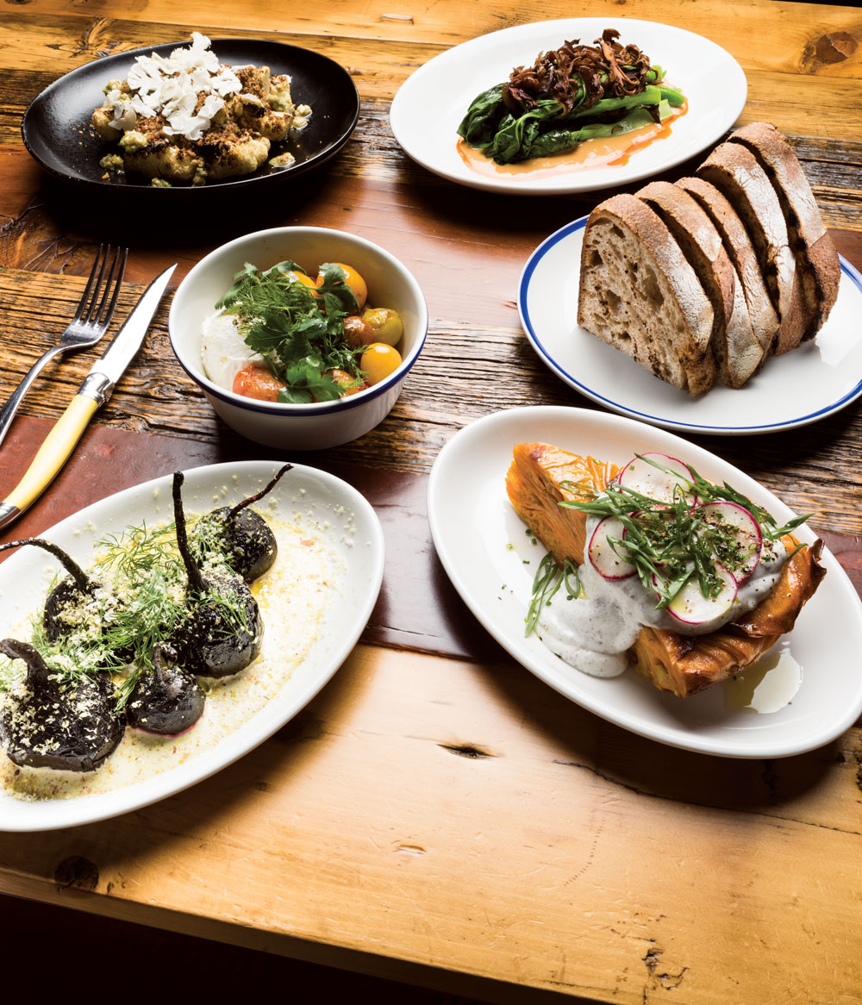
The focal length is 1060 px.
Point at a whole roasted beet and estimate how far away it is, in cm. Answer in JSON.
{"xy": [213, 612], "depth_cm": 48.1}
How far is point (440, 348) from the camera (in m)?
0.647
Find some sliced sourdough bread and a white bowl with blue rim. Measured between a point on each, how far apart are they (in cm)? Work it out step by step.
Sliced sourdough bread: pixel (796, 221), depth: about 61.6 cm
White bowl with blue rim: pixel (310, 258), depth: about 62.1 cm
Gap in the image plane: about 28.3 cm
Depth gap = 62.1 - 61.6 = 0.5 cm
Straight-line distance = sqrt(gap in the image plane^2 + depth gap^2) = sqrt(28.3^2 + 0.5^2) = 28.3 cm
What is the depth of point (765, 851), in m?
0.472
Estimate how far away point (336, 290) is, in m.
0.587
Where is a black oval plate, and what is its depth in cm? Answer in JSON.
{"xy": [84, 146], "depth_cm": 73.3}
